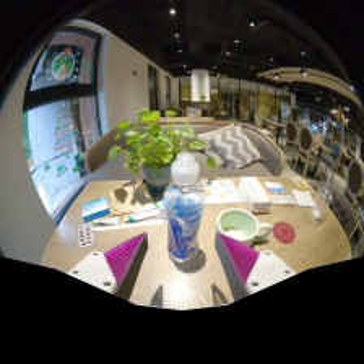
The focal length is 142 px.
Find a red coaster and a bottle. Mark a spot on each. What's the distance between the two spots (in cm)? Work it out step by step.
Red coaster: at (285, 233), depth: about 32.9 cm
Bottle: at (184, 208), depth: about 20.7 cm
Difference across the image: about 33.6 cm
Depth difference = 32.9 - 20.7 = 12.2 cm
Straight-line distance = sqrt(difference across the image^2 + depth difference^2) = sqrt(33.6^2 + 12.2^2) = 35.7 cm
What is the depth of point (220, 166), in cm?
121.5
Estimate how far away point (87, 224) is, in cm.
37.3
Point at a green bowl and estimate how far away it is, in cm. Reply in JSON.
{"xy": [239, 224], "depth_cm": 34.5}
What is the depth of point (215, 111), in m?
4.940
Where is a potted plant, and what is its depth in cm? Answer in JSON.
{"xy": [155, 152], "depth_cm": 42.7}
